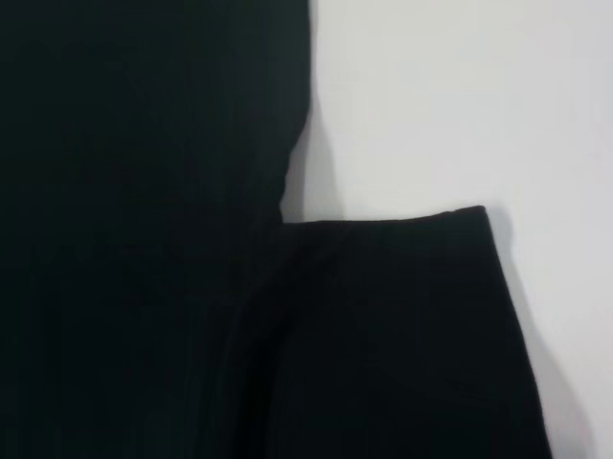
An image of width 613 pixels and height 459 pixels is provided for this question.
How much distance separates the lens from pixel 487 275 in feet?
0.689

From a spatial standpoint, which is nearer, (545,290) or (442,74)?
(545,290)

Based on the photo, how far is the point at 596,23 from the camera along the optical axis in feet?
0.776

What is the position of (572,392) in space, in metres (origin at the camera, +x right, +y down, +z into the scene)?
(0.082, 0.051, 0.185)

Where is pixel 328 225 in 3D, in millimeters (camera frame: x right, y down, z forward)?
(6, -2, 234)

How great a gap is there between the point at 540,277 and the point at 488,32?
111 mm

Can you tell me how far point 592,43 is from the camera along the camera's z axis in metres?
0.233

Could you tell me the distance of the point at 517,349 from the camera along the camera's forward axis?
7.78 inches

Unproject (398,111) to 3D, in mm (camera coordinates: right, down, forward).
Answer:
(37, -51, 248)

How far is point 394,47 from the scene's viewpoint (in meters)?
0.262

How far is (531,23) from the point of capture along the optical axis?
0.246 meters

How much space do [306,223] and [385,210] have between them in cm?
3.2

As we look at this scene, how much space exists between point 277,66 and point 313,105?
31 mm

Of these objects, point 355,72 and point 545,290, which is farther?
point 355,72

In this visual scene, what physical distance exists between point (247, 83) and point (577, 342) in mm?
181

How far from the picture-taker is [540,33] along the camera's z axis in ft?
0.794

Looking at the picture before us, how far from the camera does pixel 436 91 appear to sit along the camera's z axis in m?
0.246

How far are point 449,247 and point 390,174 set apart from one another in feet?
0.132

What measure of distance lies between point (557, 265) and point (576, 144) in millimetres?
49

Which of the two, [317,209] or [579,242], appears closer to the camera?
[579,242]

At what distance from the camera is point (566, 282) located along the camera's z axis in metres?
0.200
